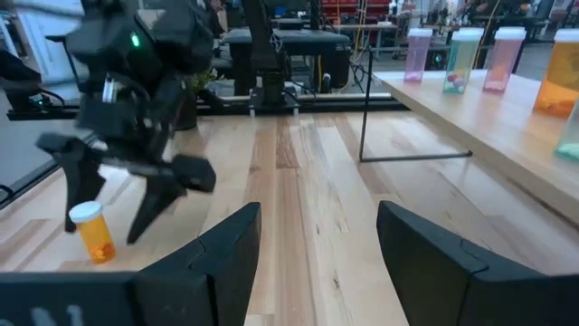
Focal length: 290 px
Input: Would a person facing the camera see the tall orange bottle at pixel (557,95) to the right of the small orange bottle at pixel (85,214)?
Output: no
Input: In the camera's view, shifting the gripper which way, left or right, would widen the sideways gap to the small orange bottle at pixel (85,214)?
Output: right
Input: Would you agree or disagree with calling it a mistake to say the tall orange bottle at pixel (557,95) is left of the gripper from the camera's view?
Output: agree
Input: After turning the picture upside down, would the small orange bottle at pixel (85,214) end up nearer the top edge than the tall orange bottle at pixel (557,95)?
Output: yes
